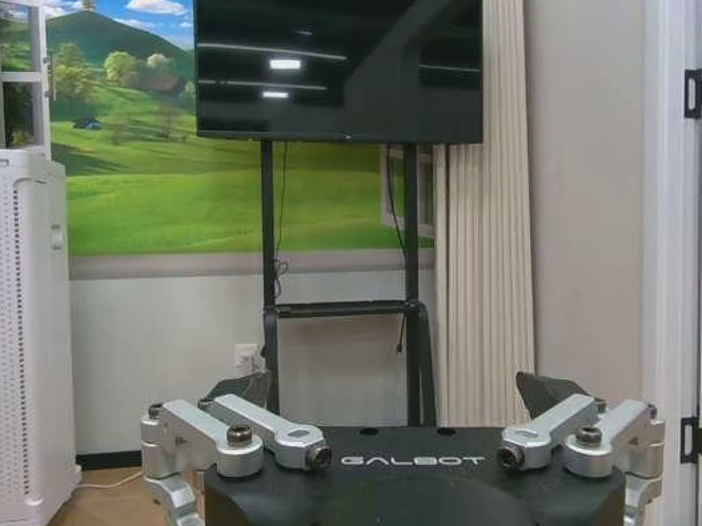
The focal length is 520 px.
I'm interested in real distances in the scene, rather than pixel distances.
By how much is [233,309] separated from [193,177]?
498mm

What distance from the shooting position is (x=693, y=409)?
1375mm

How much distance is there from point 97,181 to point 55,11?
587 millimetres

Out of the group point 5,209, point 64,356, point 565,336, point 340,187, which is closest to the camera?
point 5,209

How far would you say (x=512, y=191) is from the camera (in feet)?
6.218

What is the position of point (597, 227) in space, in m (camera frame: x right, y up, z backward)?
(0.761, 0.111, -1.576)

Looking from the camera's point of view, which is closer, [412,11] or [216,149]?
[412,11]

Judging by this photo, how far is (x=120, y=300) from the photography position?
73.87 inches

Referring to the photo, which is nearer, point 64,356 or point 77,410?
point 64,356

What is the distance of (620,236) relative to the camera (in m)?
1.473

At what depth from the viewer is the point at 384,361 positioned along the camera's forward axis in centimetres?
202.1

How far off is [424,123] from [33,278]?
124.4cm

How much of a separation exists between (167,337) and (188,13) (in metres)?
1.155

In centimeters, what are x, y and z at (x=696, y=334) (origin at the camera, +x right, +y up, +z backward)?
(93.1, -19.4, -136.1)

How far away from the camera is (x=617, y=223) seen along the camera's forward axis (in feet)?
4.870

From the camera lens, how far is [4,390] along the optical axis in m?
1.350

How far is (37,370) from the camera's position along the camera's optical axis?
1383 mm

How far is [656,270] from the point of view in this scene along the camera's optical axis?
4.379ft

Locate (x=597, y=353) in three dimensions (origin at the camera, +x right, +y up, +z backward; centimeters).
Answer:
(77.2, -28.4, -159.8)

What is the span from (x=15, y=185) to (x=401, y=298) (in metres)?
1.291

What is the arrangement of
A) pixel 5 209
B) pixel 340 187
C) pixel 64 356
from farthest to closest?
pixel 340 187
pixel 64 356
pixel 5 209

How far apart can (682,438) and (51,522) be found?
5.958 ft
